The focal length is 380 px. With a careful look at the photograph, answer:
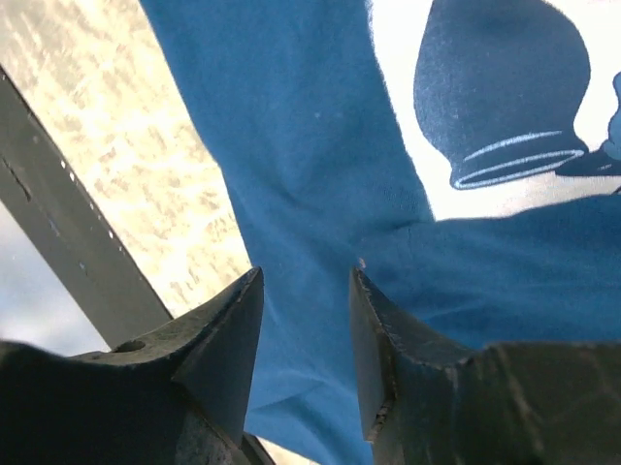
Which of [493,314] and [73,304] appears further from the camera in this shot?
[73,304]

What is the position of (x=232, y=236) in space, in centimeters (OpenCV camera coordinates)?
(-5.4, 0.4, 24.1)

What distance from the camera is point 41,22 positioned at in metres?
0.241

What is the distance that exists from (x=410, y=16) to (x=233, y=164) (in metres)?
0.110

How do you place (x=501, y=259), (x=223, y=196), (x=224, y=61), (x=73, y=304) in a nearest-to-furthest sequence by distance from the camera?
(x=501, y=259) → (x=224, y=61) → (x=223, y=196) → (x=73, y=304)

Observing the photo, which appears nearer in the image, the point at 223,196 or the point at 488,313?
the point at 488,313

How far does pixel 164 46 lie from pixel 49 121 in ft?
0.476

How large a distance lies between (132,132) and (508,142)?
0.218 m

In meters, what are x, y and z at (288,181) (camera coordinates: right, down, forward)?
(-0.015, -0.024, 0.189)

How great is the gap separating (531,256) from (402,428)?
12.0 centimetres

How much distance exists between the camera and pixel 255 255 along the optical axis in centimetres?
21.2

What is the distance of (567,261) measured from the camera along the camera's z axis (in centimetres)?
15.0

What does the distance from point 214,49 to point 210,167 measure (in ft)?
0.219

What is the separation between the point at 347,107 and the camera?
16.4 cm

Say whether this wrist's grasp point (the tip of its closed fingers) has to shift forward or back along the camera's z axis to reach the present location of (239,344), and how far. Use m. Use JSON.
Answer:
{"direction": "back", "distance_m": 0.041}

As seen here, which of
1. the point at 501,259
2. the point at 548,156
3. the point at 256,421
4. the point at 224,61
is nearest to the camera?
the point at 548,156

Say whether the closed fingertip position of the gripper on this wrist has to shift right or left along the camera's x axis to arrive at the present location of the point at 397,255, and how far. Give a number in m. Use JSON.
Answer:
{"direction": "right", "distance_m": 0.043}

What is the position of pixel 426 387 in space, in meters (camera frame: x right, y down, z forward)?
(0.013, 0.019, 0.046)

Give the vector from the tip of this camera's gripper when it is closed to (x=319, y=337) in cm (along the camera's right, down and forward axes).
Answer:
(0.6, 4.2, 6.5)

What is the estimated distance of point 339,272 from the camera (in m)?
0.199

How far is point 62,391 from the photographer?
40mm

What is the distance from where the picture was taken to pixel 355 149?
0.170 meters

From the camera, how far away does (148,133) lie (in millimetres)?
237

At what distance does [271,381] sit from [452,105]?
7.60 inches

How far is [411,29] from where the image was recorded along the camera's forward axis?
14.1 centimetres

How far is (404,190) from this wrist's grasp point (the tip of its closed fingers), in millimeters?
60

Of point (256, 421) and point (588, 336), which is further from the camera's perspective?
point (256, 421)
